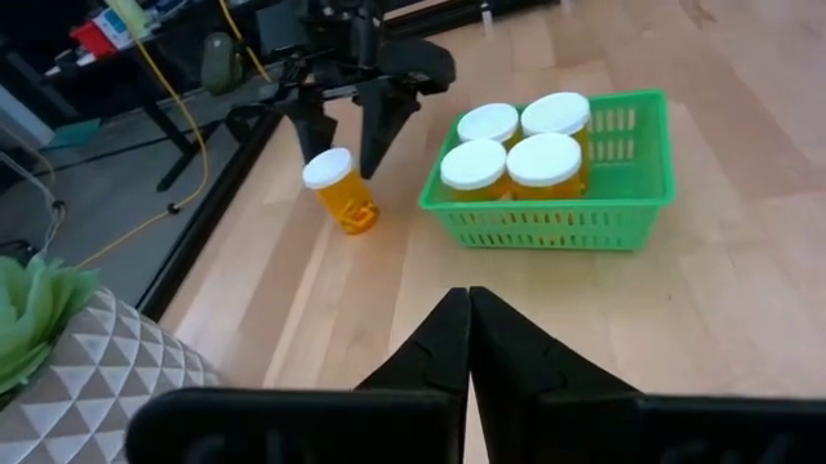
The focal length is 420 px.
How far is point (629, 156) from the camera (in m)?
0.322
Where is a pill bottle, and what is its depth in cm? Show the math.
Pixel: (331, 175)
Endpoints: (320, 153), (358, 232)
Apparent span = sqrt((358 - 320)^2 + (232 - 153)^2) = 88 px
True span: about 7.5 cm
Distance = focal length * true span / apparent span = 420 * 7.5 / 88 = 35.8 cm
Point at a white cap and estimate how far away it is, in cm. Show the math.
Pixel: (546, 156)
Endpoints: (507, 159), (581, 159)
Apparent span = 581 - 507 = 74 px
True span: about 4.4 cm
Distance = focal length * true span / apparent span = 420 * 4.4 / 74 = 25.0 cm
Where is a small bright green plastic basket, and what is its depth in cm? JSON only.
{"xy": [607, 221], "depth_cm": 24.8}
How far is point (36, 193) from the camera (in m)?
3.285
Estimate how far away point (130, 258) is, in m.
2.137
